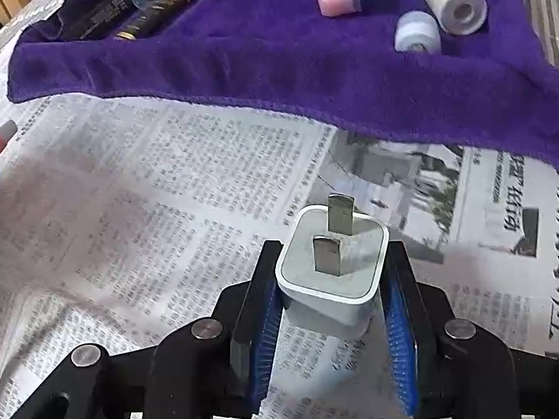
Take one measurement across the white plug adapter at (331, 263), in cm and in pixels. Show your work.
Actual span ≈ 2.6 cm
Edge pixels: (282, 249), (380, 278)
Span in pixels = √((380 - 282)² + (278 - 249)²) = 102 px
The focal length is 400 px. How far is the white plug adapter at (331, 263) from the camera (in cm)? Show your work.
Depth = focal length × actual span / span in pixels = 400 × 2.6 / 102 = 10.2 cm
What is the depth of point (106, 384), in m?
0.061
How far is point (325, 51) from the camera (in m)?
0.165
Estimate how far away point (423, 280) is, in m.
0.137
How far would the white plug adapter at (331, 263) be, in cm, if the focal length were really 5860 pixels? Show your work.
Depth = focal length × actual span / span in pixels = 5860 × 2.6 / 102 = 149.4 cm
